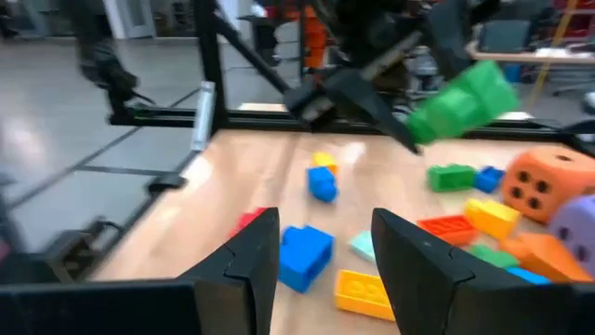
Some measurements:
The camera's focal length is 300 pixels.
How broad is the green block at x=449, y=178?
40 millimeters.

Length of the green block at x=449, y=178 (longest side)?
68 millimeters.

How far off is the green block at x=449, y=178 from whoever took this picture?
455 millimeters.

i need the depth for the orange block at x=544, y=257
307 millimeters.

